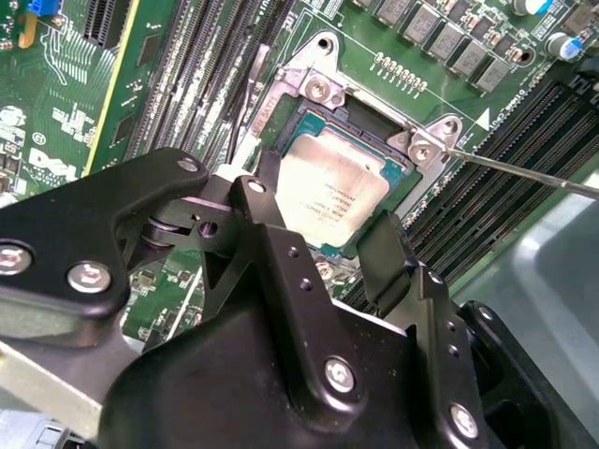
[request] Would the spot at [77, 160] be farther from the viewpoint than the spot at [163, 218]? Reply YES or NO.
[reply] YES
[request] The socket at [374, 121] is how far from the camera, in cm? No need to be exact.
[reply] 14
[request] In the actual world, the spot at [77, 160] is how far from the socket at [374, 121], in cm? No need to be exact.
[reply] 12
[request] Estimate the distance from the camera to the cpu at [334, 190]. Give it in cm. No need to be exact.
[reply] 15
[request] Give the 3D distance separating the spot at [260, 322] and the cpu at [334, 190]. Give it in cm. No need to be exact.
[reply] 8
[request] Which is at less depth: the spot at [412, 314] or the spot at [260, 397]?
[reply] spot at [260, 397]
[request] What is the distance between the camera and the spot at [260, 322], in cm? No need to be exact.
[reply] 7
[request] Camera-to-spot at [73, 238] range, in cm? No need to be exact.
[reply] 7
